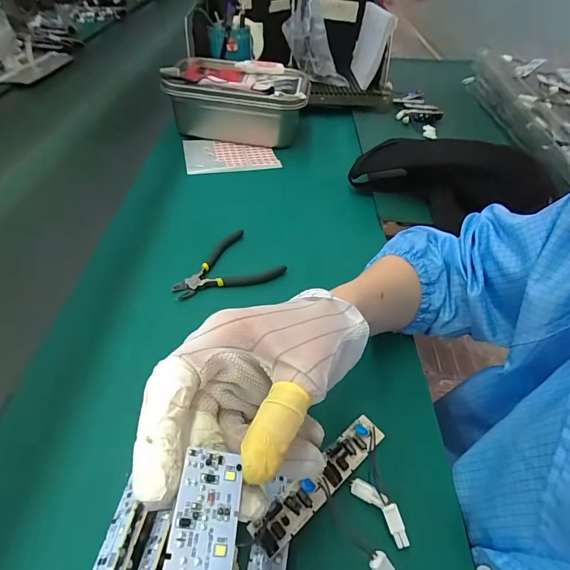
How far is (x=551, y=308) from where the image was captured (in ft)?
0.826

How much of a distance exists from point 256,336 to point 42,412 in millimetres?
456

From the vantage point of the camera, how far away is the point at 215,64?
27.47 inches

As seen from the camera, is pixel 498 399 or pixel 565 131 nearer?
pixel 498 399

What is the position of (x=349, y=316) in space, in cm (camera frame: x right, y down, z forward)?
(3.8, 1.9, 21.6)

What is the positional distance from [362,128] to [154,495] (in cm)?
77.2

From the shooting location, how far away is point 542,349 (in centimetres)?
26.7

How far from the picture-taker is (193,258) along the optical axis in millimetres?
587

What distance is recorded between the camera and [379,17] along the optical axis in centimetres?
80.4

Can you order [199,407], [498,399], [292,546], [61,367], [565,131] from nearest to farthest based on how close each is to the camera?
[199,407], [292,546], [498,399], [61,367], [565,131]

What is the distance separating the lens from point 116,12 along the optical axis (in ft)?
4.471

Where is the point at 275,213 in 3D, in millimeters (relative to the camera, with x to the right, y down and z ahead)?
(-16, -121, 634)

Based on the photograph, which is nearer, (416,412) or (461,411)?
(416,412)

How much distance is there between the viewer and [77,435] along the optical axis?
1.653 ft

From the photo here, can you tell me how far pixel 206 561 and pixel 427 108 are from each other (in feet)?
2.928

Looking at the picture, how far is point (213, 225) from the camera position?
0.605m

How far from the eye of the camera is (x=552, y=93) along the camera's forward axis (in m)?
0.653

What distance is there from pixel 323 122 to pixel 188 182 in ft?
1.053

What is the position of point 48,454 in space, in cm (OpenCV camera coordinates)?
(-30.9, 22.1, 48.6)

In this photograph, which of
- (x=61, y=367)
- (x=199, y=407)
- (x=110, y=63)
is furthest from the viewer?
(x=110, y=63)

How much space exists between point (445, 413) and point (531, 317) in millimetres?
195

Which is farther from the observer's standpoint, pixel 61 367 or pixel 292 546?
pixel 61 367

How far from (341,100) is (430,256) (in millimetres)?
554
